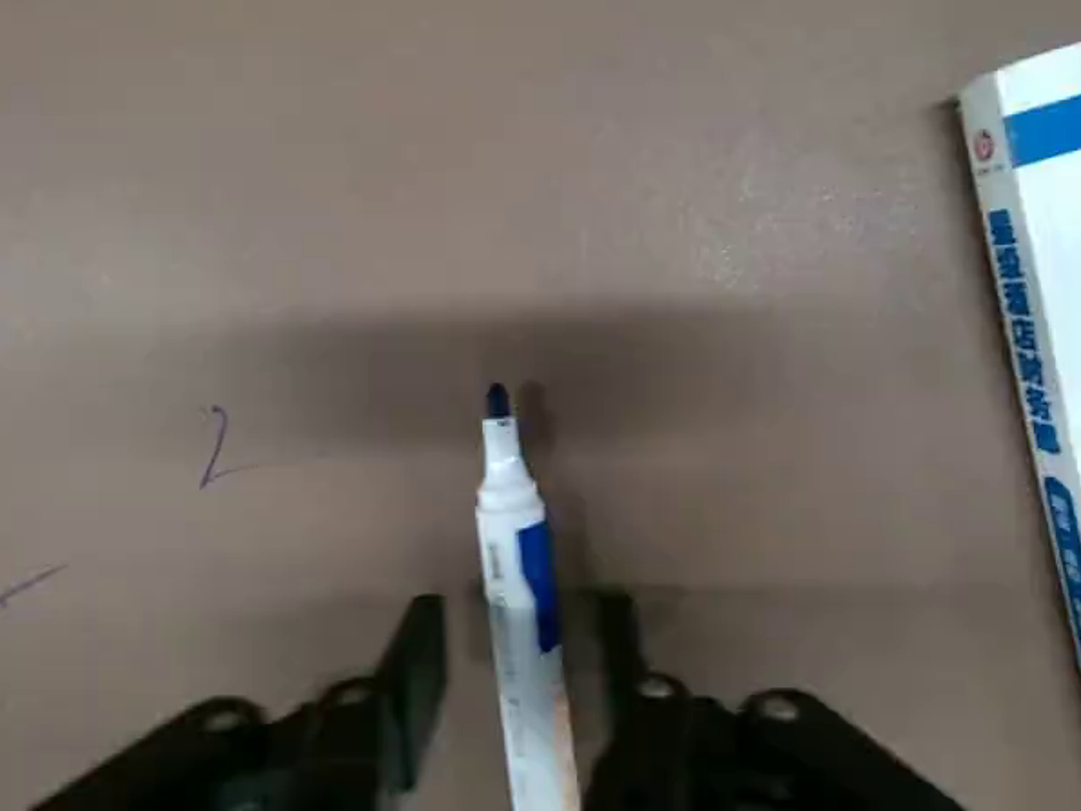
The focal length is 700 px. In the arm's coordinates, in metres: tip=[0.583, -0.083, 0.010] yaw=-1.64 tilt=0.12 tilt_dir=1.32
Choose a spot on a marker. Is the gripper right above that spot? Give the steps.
Marker: at (516, 530)
Spot straight below the gripper: (526, 624)
Gap right in the image ≈ 0.000 m
Gap up in the image ≈ 0.026 m
Image right, in the arm's axes = (cos(yaw), sin(yaw)) = (cos(-1.64), sin(-1.64)) = (-0.069, -0.998)
Image up, in the arm's axes = (-sin(yaw), cos(yaw)) = (0.998, -0.069)
Move = gap right × image right + gap up × image up = 0.000 × (-0.069, -0.998) + 0.026 × (0.998, -0.069) = (0.026, -0.002) m
Target = tip + move = (0.583, -0.083) + (0.026, -0.002) = (0.609, -0.085) m
Distance to move = √(0.026² + (-0.002)²) = 0.026 m
Lined up (within 0.02 m)? 0.026 ≥ 0.02, so no
